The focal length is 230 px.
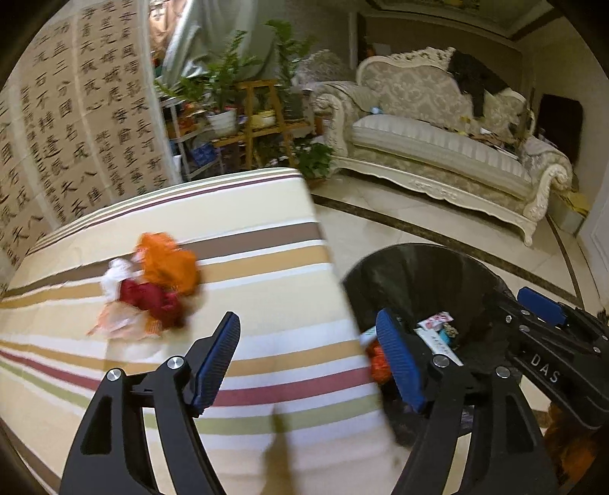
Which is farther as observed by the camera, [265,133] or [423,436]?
[265,133]

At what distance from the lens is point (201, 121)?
1.139 metres

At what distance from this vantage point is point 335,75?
2709 millimetres

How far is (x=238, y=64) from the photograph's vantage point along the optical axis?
0.889m

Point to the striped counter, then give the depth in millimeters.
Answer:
(267, 312), 175 millimeters

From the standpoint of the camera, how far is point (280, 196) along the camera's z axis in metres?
0.300

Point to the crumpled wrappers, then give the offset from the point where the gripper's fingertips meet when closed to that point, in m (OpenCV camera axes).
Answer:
(152,284), offset (-0.127, -0.012, 0.030)

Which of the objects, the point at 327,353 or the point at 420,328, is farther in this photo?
the point at 420,328

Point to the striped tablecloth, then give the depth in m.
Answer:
(267, 289), 0.191 m

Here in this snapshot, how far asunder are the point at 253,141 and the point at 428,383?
1.334 m

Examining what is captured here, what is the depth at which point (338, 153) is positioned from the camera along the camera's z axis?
1518 mm

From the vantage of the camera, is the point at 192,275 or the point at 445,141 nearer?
the point at 192,275

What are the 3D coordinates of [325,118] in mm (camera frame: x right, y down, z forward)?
(132, -1014, 1501)

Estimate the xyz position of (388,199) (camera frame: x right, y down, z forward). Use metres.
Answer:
(0.535, -0.377, 1.453)

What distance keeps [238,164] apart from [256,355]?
1445 mm

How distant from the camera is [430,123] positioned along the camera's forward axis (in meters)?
1.360

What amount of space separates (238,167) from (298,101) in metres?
0.561

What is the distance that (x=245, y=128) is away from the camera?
1.102 m

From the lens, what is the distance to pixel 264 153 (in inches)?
49.70

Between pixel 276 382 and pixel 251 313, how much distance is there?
60 mm
